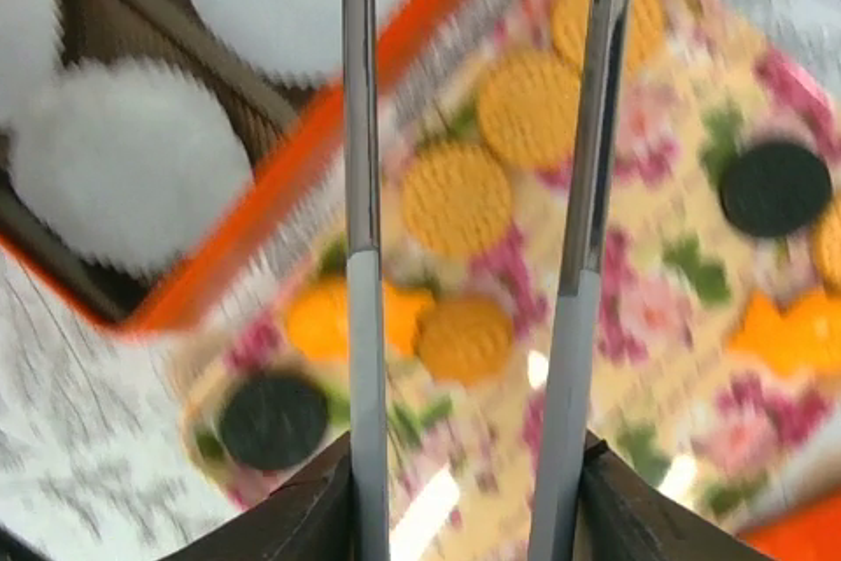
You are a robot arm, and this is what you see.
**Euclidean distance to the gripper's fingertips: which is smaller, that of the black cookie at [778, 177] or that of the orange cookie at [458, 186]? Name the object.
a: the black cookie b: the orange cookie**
b

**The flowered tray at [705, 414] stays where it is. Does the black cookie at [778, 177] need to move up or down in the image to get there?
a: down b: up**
a

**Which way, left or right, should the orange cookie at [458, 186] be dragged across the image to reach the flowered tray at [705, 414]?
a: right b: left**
a

